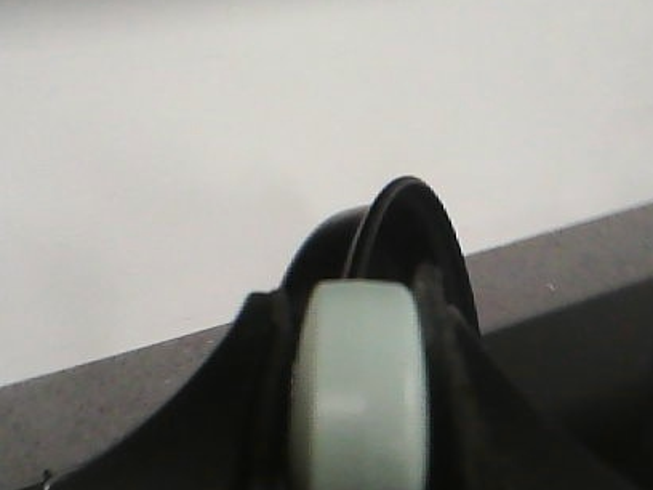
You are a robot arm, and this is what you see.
The depth of the spot at pixel (543, 77) is 628 millimeters.
The spot at pixel (423, 149) lies at roughly 611 millimeters from the camera.
The spot at pixel (605, 21) and the spot at pixel (149, 52) are 374 millimeters apart.
